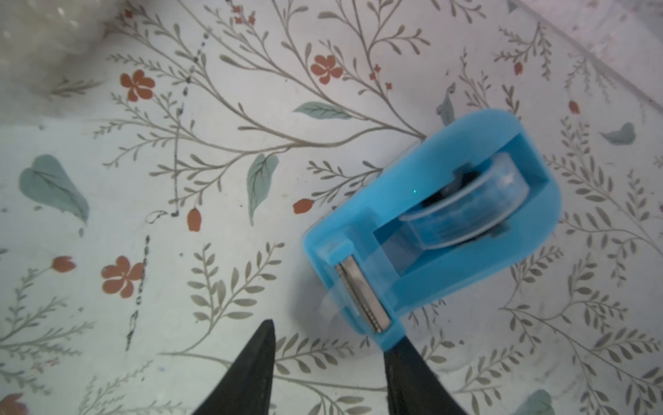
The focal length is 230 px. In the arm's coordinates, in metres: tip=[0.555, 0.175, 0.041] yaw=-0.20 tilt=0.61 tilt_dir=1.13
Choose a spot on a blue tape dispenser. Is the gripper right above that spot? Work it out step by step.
Blue tape dispenser: at (457, 212)
Spot straight below the gripper: (324, 319)
Gap right in the image ≈ 0.037 m
Gap up in the image ≈ 0.045 m
Image right, in the arm's axes = (cos(yaw), sin(yaw)) = (cos(-0.20), sin(-0.20)) = (0.980, -0.199)
Image up, in the arm's axes = (-sin(yaw), cos(yaw)) = (0.199, 0.980)
Move = gap right · image right + gap up · image up = 0.037 · (0.980, -0.199) + 0.045 · (0.199, 0.980) = (0.045, 0.037) m
New position = tip + move = (0.555, 0.175) + (0.045, 0.037) = (0.600, 0.212) m
Length of the move = √(0.045² + 0.037²) = 0.058 m
Lined up (within 0.02 m)? 0.058 ≥ 0.02, so no
